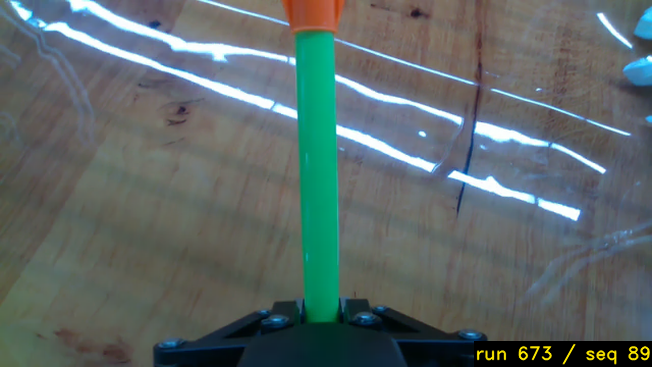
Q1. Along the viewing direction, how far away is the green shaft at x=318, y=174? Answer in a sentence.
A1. From the viewpoint of this photo, the green shaft at x=318, y=174 is 14.1 centimetres away.

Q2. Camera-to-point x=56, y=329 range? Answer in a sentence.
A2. Seen from the camera, point x=56, y=329 lies at a depth of 29.5 centimetres.

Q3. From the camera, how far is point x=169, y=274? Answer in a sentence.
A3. The distance from the camera to point x=169, y=274 comes out to 31.5 centimetres.

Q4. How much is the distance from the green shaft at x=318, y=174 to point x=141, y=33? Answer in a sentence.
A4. A straight line from the green shaft at x=318, y=174 to point x=141, y=33 would be 32.1 centimetres long.

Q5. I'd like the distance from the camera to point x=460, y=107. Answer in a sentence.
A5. From where the picture was taken, point x=460, y=107 is about 39.0 centimetres away.

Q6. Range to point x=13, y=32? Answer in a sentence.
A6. The range from the camera to point x=13, y=32 is 38.2 centimetres.

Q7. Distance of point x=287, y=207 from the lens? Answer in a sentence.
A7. The distance from the camera to point x=287, y=207 comes out to 34.2 centimetres.

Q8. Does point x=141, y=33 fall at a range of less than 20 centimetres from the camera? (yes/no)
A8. no

